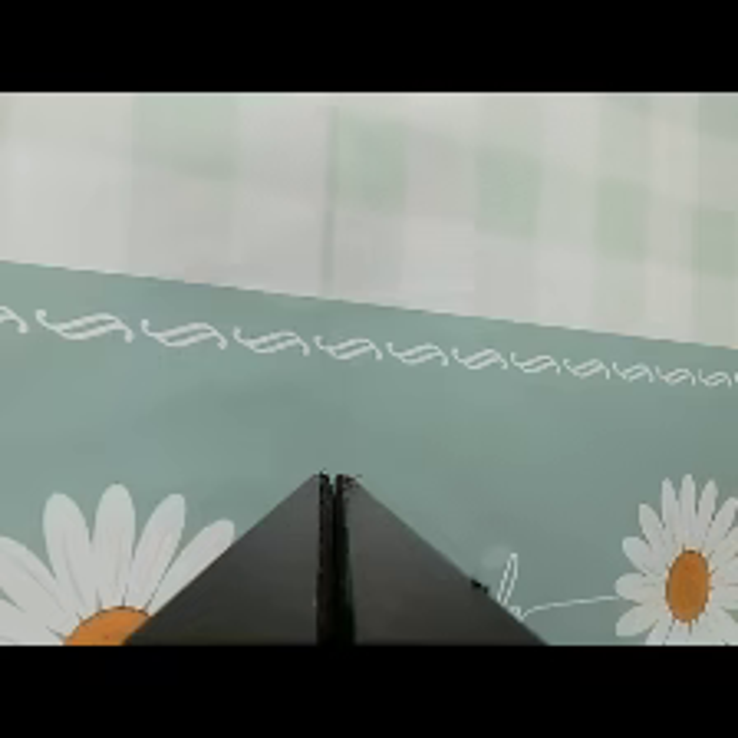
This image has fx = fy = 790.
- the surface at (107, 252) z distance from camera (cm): 27
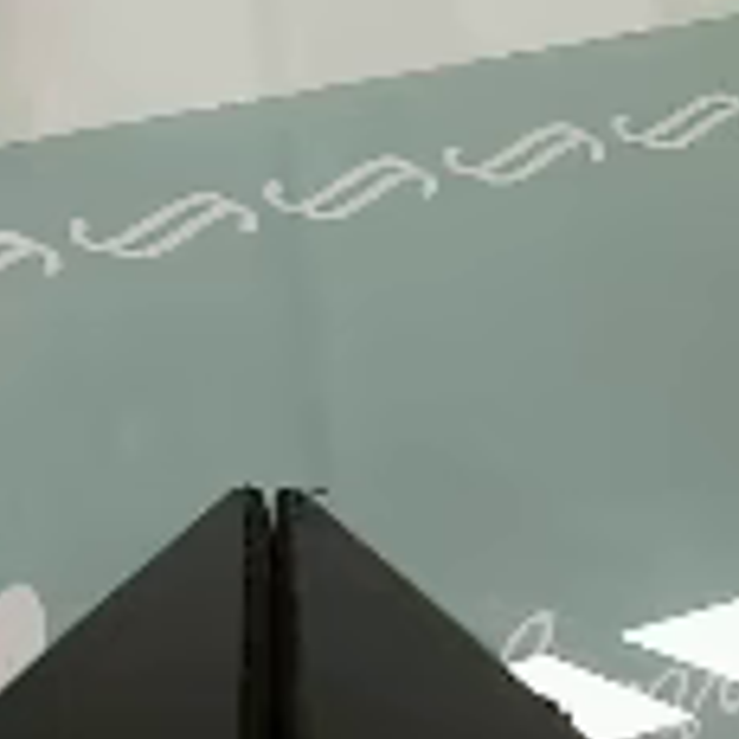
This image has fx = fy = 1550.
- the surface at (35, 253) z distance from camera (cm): 25
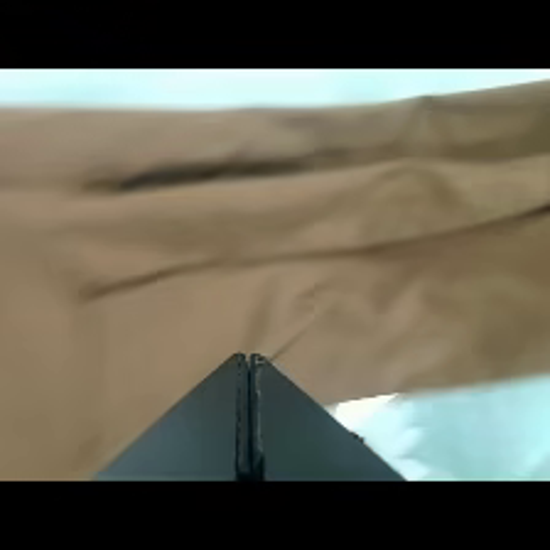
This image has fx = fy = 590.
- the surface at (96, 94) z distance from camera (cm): 26
